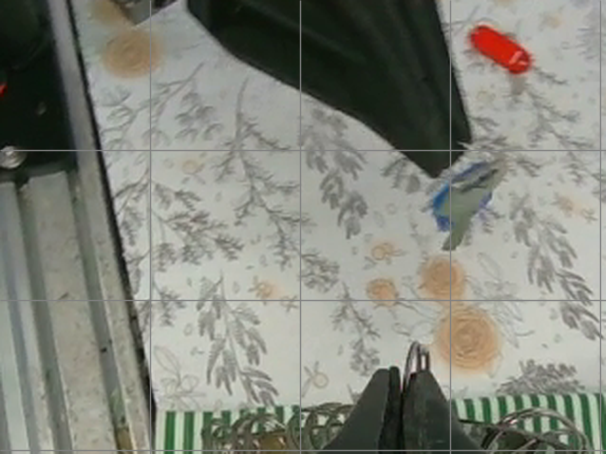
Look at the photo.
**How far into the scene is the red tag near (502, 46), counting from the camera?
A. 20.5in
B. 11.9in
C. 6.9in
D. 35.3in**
A

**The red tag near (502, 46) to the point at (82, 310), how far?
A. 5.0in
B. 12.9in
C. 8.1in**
B

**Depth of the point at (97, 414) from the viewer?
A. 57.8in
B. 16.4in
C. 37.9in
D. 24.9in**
B

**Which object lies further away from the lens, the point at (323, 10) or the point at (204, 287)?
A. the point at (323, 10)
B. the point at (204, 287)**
B

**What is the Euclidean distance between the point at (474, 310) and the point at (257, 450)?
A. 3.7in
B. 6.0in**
B

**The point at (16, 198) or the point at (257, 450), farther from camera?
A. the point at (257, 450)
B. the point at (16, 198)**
B

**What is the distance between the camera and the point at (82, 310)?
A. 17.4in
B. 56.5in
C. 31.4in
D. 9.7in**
A

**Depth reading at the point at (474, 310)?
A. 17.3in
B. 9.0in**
A

